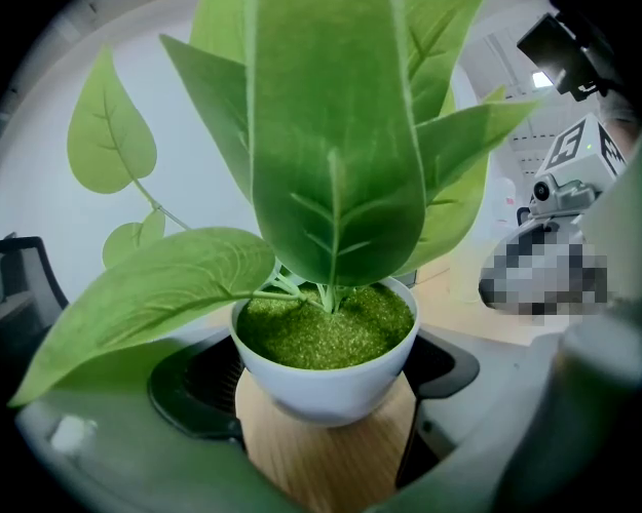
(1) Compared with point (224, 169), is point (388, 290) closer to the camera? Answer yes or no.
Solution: Yes
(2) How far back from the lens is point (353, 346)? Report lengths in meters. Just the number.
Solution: 0.076
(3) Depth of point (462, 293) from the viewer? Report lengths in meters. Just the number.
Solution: 0.183
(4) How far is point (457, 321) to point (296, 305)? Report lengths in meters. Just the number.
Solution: 0.206
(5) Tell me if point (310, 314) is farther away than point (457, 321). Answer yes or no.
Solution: No
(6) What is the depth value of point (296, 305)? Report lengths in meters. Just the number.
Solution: 0.096
